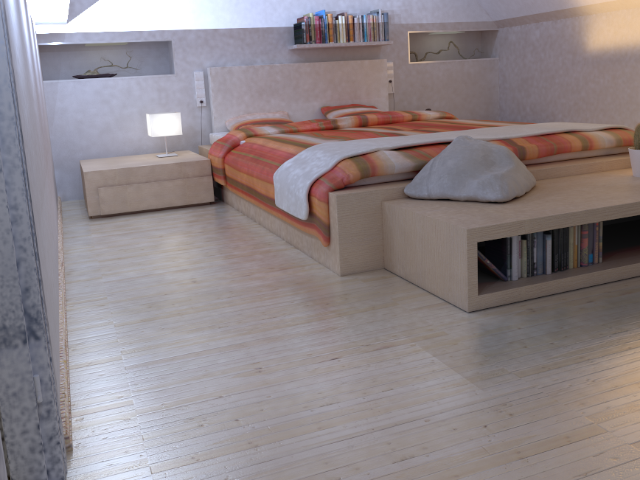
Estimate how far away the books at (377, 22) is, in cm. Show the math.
Edges: (377, 9), (377, 41)
Physical size: about 28.9 cm
Apparent size = 41 - 9 = 32 px
Focal length: about 650 px
Depth = focal length * physical size / apparent size = 650 * 28.9 / 32 = 587.0 cm
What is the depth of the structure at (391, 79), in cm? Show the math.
Edges: (390, 61), (391, 93)
Physical size: about 30.0 cm
Apparent size = sqrt((391 - 390)^2 + (93 - 61)^2) = 32 px
Depth = focal length * physical size / apparent size = 650 * 30.0 / 32 = 609.4 cm
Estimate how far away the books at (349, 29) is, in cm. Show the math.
Edges: (346, 12), (346, 42)
Physical size: about 26.0 cm
Apparent size = 42 - 12 = 30 px
Depth = focal length * physical size / apparent size = 650 * 26.0 / 30 = 563.3 cm
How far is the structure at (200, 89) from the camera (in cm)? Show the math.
Edges: (198, 71), (201, 106)
Physical size: about 30.0 cm
Apparent size = sqrt((201 - 198)^2 + (106 - 71)^2) = 35 px
Depth = focal length * physical size / apparent size = 650 * 30.0 / 35 = 557.1 cm
